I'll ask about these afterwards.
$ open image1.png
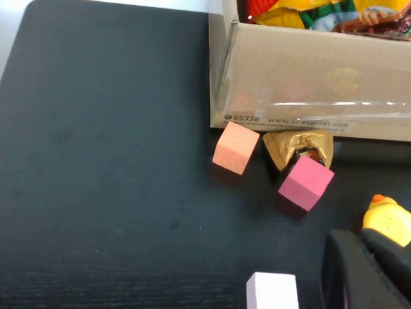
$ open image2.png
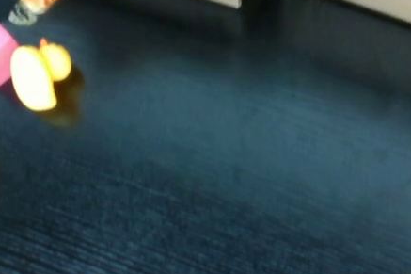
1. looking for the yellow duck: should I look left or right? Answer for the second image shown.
left
